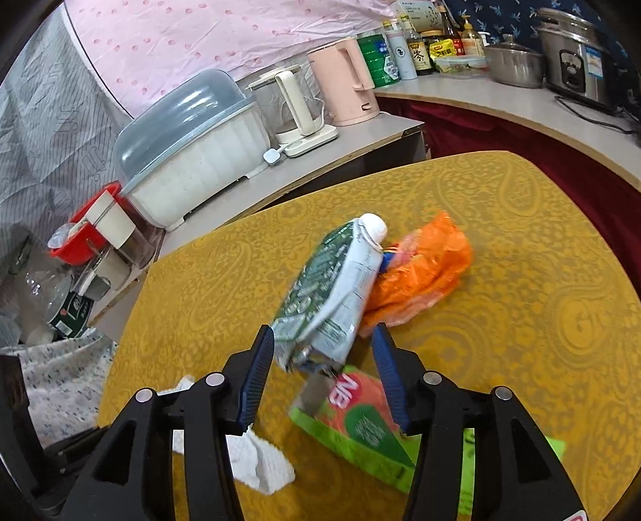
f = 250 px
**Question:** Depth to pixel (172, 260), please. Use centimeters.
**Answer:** 39.3 centimeters

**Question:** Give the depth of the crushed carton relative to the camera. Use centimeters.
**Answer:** 15.0 centimeters

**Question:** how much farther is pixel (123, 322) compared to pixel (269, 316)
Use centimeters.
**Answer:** 30.4 centimeters

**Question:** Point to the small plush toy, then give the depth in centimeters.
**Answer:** Not visible

